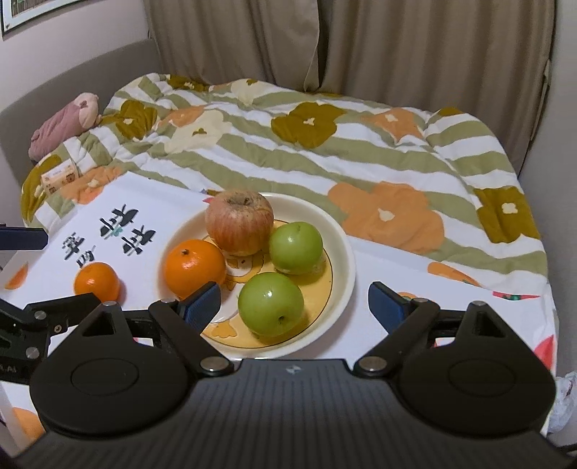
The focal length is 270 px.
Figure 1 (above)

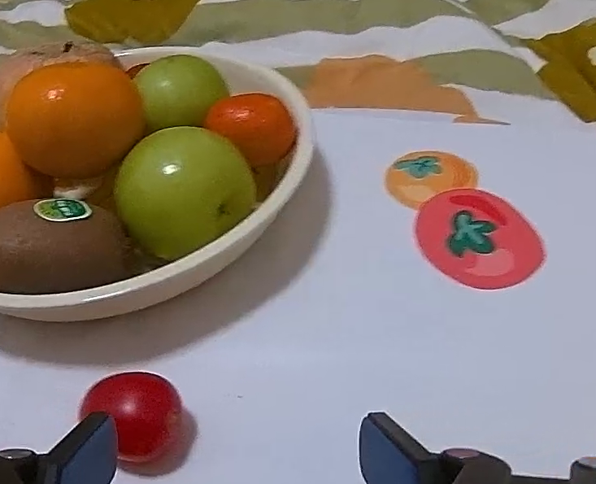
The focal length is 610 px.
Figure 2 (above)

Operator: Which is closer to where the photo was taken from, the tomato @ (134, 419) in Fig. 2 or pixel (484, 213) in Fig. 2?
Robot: tomato @ (134, 419) in Fig. 2
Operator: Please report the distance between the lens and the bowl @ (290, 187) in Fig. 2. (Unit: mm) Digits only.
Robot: 237
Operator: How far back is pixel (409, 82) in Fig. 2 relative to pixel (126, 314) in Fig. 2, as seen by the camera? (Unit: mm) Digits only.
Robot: 439
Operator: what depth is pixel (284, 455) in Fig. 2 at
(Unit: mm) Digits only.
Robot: 192
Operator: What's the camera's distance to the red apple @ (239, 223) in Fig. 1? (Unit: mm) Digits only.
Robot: 247
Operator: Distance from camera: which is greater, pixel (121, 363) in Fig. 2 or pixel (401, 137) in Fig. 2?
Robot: pixel (401, 137) in Fig. 2
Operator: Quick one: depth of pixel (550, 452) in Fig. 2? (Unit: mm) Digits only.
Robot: 187
